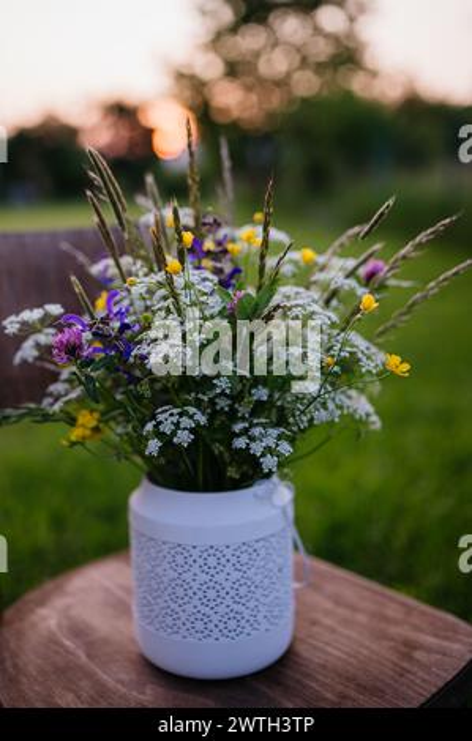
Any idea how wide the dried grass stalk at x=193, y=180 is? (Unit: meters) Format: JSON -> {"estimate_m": 0.009}
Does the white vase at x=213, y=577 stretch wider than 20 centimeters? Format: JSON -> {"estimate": false}
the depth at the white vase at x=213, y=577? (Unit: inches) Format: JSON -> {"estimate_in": 32.6}
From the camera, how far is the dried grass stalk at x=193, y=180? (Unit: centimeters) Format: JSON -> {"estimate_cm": 83.1}
